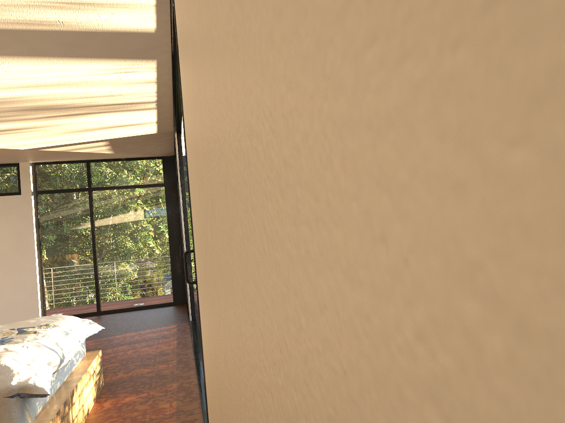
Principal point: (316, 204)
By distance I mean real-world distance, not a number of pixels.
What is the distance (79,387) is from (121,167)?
562cm

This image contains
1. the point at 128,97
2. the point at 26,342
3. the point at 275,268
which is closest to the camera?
the point at 275,268

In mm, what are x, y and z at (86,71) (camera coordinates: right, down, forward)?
(-1732, -1002, 3670)

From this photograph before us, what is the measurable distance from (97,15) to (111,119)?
7.91 feet

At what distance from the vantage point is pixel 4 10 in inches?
102

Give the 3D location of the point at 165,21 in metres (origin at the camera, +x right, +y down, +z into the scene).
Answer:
(-0.98, -1.19, 3.17)

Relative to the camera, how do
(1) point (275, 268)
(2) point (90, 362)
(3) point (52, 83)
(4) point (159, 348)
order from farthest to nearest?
(4) point (159, 348)
(3) point (52, 83)
(2) point (90, 362)
(1) point (275, 268)

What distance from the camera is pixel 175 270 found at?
8074 millimetres

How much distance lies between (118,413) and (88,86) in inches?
100

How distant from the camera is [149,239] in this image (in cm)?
800

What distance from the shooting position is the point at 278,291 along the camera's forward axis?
0.81 ft

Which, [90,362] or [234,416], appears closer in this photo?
[234,416]

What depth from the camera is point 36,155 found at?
248 inches

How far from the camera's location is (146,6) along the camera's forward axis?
9.56 feet

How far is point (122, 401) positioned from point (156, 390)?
0.25 metres

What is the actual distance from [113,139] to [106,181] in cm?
212

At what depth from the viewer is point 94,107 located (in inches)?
181

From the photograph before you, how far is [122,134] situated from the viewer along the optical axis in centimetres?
590

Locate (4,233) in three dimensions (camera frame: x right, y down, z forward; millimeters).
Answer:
(-4703, 446, 7338)

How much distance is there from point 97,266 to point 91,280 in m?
0.23

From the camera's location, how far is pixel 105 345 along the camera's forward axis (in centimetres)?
526

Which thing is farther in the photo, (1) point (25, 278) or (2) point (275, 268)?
(1) point (25, 278)

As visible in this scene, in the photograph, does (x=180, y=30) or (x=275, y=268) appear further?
(x=180, y=30)
